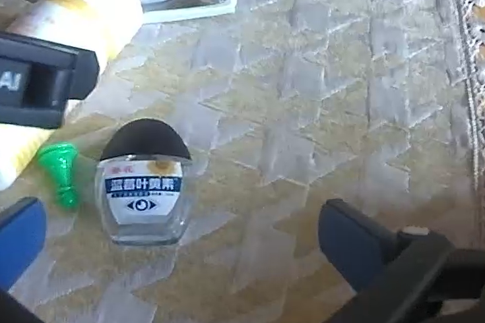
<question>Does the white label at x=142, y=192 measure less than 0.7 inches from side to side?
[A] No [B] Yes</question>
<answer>[A]</answer>
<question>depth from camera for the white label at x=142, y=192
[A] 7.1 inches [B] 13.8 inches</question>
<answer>[A]</answer>
